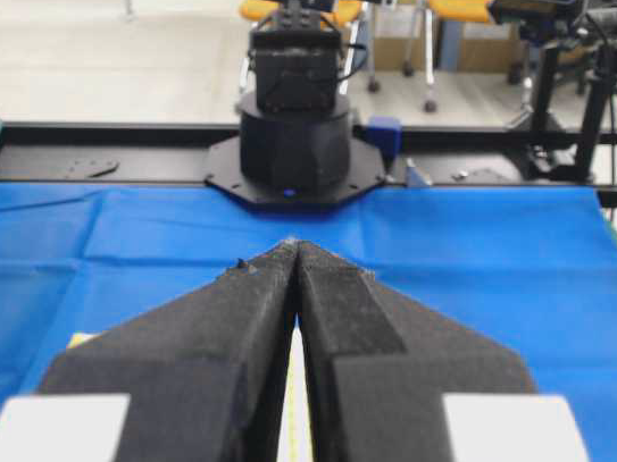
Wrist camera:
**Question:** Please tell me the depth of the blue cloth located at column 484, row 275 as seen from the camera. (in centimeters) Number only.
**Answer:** 68.7

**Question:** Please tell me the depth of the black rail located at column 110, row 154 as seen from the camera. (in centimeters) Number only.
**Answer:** 91.1

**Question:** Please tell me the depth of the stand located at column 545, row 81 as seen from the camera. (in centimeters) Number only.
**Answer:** 91.7

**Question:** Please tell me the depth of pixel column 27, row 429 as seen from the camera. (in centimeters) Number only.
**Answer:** 6.8

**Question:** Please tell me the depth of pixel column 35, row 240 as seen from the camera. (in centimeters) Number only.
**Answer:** 72.4

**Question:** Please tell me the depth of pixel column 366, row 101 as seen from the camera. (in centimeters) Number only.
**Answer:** 321.2

